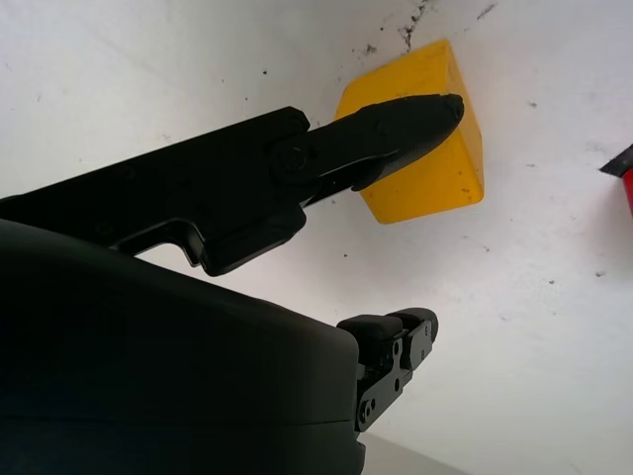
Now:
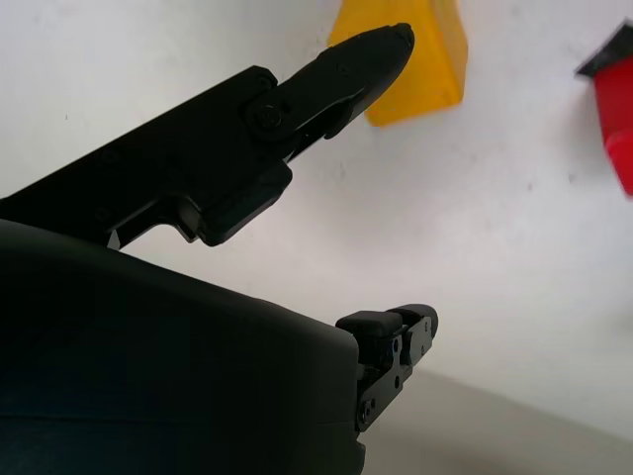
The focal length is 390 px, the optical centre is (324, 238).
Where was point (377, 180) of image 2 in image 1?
[383, 268]
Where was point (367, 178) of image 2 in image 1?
[372, 266]
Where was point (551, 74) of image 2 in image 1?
[576, 170]
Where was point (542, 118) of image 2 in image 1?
[566, 213]
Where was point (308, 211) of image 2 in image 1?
[307, 295]
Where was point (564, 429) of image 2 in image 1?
out of view
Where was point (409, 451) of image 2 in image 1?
out of view
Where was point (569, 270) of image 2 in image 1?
[598, 370]
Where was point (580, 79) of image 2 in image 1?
[608, 176]
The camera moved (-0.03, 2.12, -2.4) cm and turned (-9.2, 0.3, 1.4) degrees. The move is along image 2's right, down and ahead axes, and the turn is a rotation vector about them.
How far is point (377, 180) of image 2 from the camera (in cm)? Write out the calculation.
In image 1: (383, 268)
Lens distortion: small
Corrected for the turn = (383, 268) rotated by (9.2, -0.3, -1.4) degrees = (381, 204)
Disparity in y = 204 - 180 = 24 px
Pixels from centre = 204 - 238 = -34 px
Depth = (focal length * move down - pixels from centre * move ahead) / disparity = (390 * 2.12 - (-34) * (-2.4)) / 24 = (826.8 - 81.6) / 24 = 745.2 / 24 = 31.1 cm
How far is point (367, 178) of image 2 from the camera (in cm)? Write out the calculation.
In image 1: (372, 266)
Lens distortion: small
Corrected for the turn = (372, 266) rotated by (9.2, -0.3, -1.4) degrees = (370, 202)
Disparity in y = 202 - 178 = 24 px
Pixels from centre = 202 - 238 = -36 px
Depth = (focal length * move down - pixels from centre * move ahead) / disparity = (390 * 2.12 - (-36) * (-2.4)) / 24 = (826.8 - 86.4) / 24 = 740.4 / 24 = 30.8 cm
